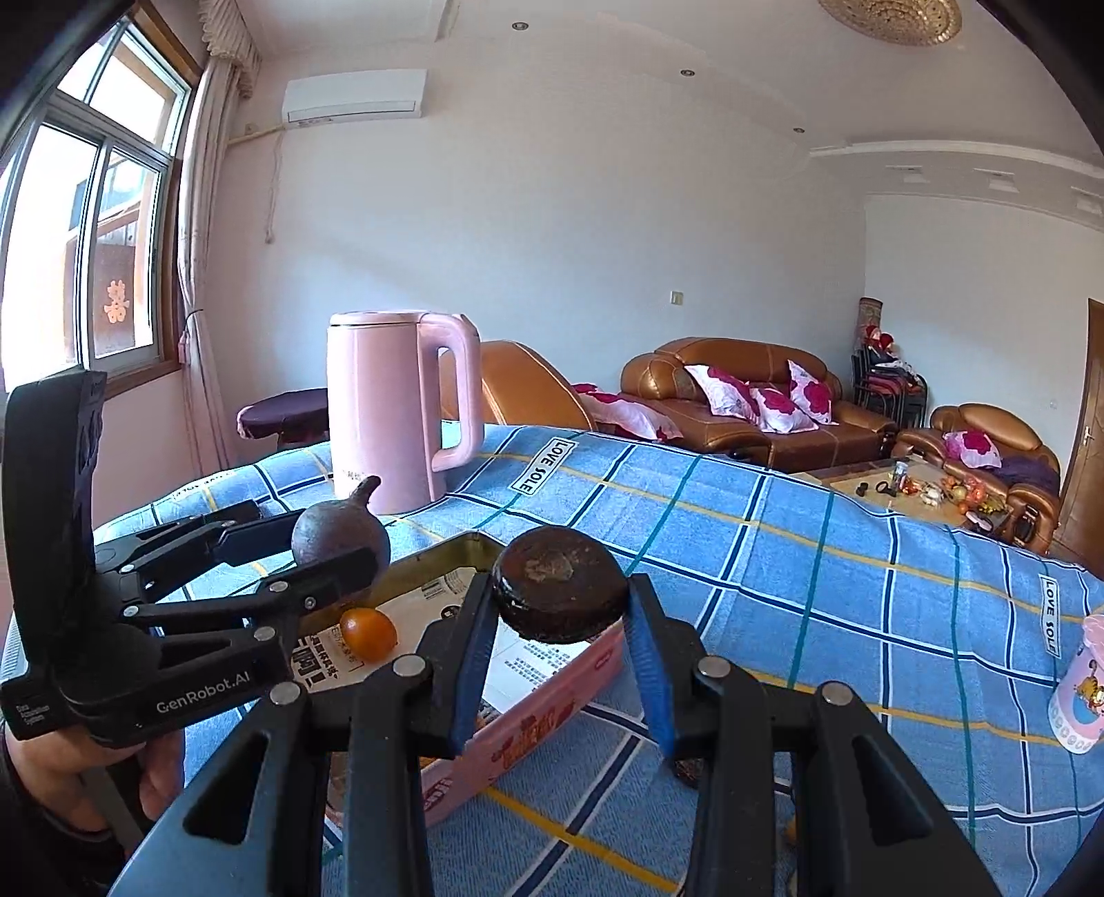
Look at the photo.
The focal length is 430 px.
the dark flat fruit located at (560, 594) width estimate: 3 cm.
